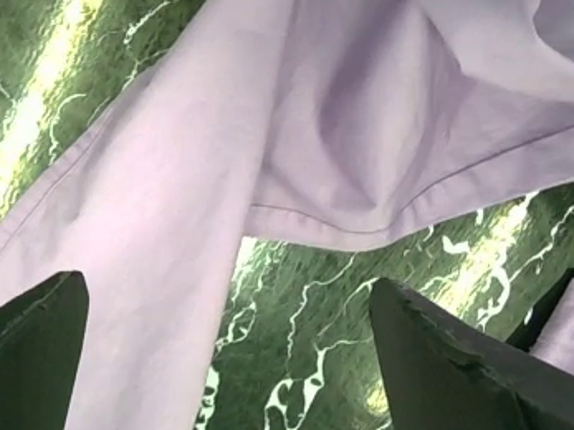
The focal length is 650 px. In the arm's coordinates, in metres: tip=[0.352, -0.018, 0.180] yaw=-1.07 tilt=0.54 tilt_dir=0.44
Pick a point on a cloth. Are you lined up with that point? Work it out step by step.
Cloth: pixel (369, 86)
Spot straight below the gripper: (220, 152)
Offset right in the picture ≈ 0.062 m
Offset up in the picture ≈ 0.029 m
Picture right, in the arm's axes = (cos(yaw), sin(yaw)) = (cos(-1.07), sin(-1.07)) = (0.480, -0.877)
Picture up, in the arm's axes = (-sin(yaw), cos(yaw)) = (0.877, 0.480)
Move = offset right * picture right + offset up * picture up = 0.062 * (0.480, -0.877) + 0.029 * (0.877, 0.480) = (0.055, -0.040) m
Goal = tip + move = (0.352, -0.018) + (0.055, -0.040) = (0.407, -0.058) m
Length of the move = sqrt(0.055^2 + (-0.040)^2) = 0.068 m
Lined up (within 0.02 m)? 0.068 >= 0.02, so no
